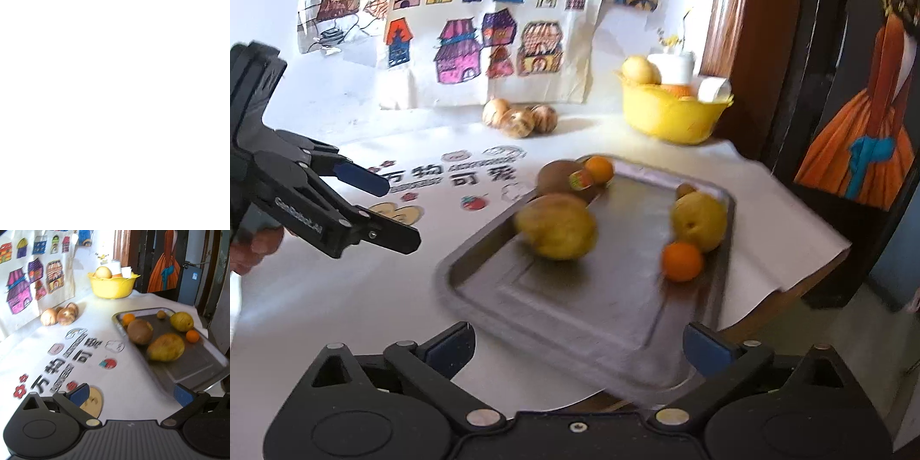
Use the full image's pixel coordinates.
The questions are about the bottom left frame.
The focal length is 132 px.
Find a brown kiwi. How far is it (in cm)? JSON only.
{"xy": [139, 332], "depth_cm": 25.8}
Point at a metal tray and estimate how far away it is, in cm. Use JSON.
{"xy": [197, 370], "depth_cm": 23.8}
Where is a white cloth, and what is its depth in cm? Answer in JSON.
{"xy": [130, 364], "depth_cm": 24.2}
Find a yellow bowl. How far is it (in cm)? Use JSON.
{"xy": [112, 286], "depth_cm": 43.7}
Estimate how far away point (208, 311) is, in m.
2.052
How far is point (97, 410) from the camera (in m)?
0.169
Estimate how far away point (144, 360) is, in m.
0.233
